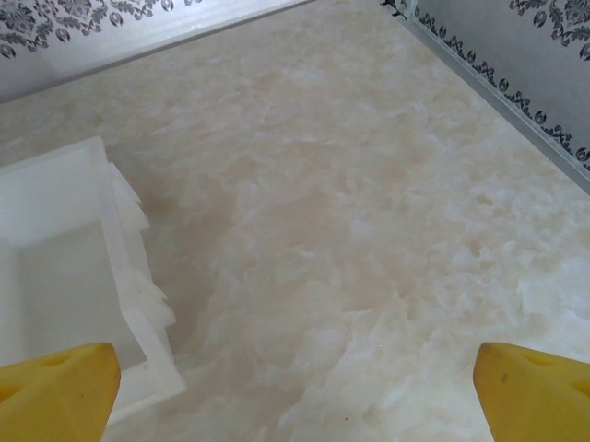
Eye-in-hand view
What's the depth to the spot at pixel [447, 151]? 335 millimetres
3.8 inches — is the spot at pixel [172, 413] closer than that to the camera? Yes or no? no
